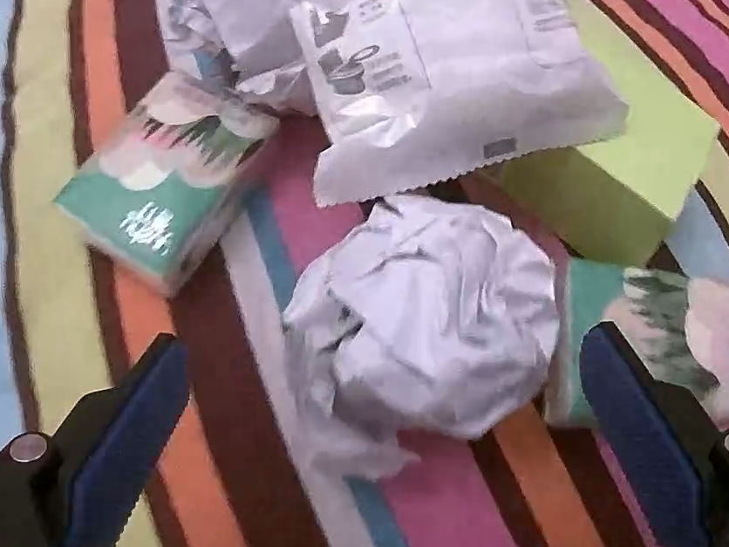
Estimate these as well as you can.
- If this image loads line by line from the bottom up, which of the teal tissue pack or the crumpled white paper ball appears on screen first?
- The crumpled white paper ball.
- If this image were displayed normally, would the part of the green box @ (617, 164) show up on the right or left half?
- Right.
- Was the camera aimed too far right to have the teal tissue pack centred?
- Yes.
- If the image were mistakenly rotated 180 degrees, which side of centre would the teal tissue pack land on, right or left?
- Right.
